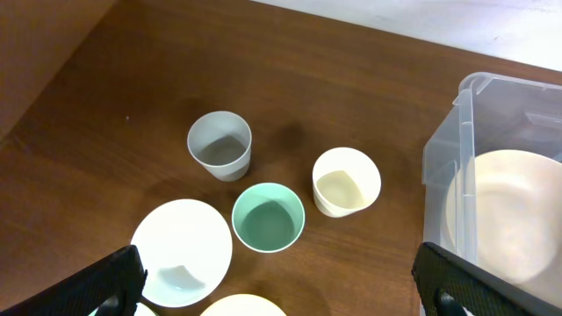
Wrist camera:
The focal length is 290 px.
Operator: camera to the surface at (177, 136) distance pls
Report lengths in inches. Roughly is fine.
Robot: 18 in, roughly.
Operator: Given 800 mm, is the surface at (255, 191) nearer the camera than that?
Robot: yes
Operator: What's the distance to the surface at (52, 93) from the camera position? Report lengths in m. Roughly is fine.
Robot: That's 0.48 m.
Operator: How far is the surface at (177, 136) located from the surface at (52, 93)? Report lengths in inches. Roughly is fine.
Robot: Estimated: 10 in.
